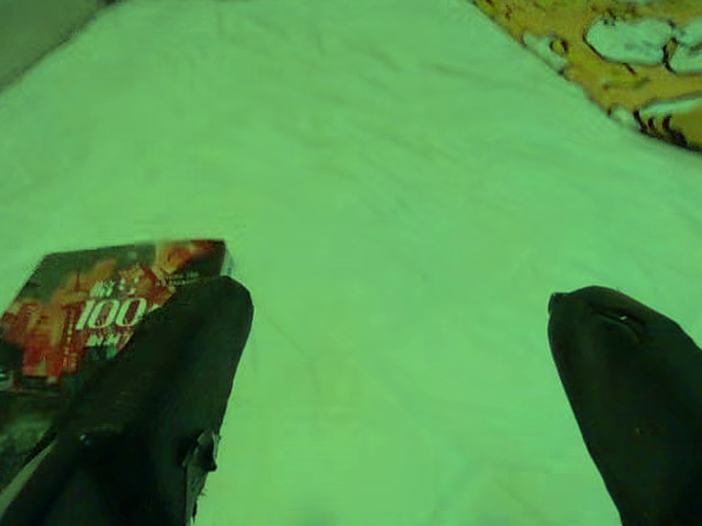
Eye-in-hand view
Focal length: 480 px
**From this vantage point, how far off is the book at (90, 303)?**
33.3 cm.

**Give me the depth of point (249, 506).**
24.4 cm.

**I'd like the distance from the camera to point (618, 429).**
7.5 cm.

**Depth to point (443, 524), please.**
23.5 cm.

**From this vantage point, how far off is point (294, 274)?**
36.9 cm.

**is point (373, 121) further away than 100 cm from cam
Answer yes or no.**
No.

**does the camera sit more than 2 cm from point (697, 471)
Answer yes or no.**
Yes.

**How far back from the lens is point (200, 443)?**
7.2 cm.

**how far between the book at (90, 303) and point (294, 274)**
14.2 cm.

